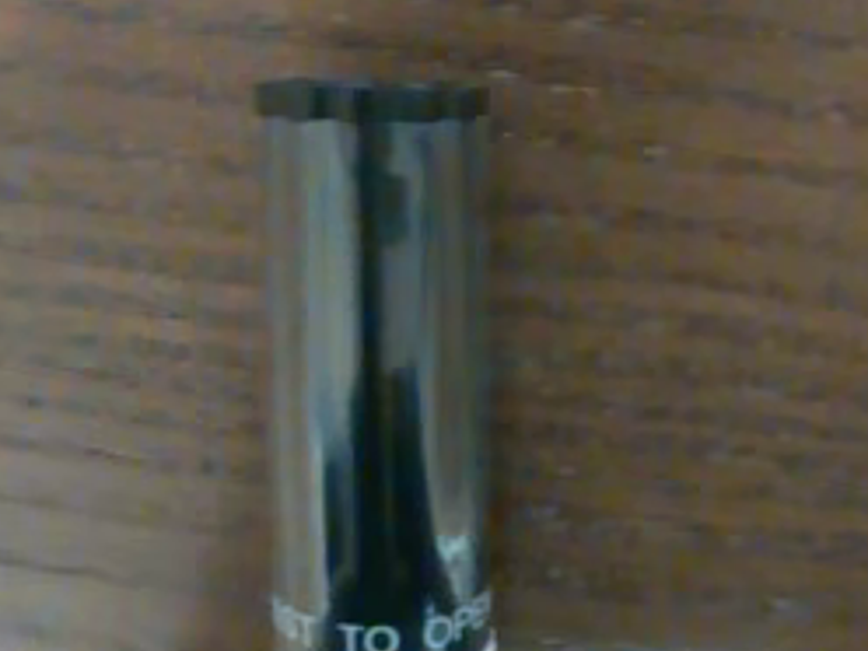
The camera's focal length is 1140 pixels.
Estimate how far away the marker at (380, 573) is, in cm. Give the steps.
Physical size ≈ 1.4 cm
Edges: (274, 575), (484, 572)
Size in the image = √((484 - 274)² + (575 - 572)²) = 210 px
Distance from the camera = focal length · physical size / size in the image = 1140 · 1.4 / 210 = 7.6 cm
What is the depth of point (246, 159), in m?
0.079
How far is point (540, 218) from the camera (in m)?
0.080
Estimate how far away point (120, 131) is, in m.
0.079
